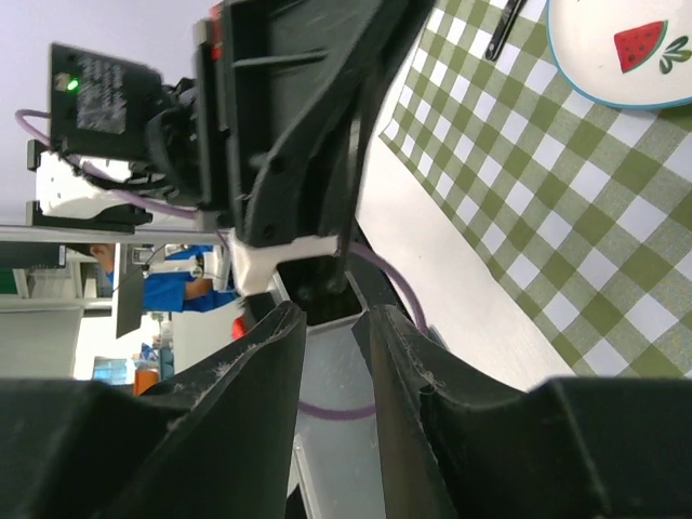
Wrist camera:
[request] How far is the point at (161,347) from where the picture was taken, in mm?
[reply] 3078 millimetres.
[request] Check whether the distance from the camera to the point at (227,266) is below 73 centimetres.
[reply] No.
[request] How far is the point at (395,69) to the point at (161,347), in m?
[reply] 3.308 metres.
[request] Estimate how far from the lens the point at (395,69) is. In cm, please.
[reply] 14.2 centimetres.
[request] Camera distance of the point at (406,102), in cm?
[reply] 56.6 centimetres.
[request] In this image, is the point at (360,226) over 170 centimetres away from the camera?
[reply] No.
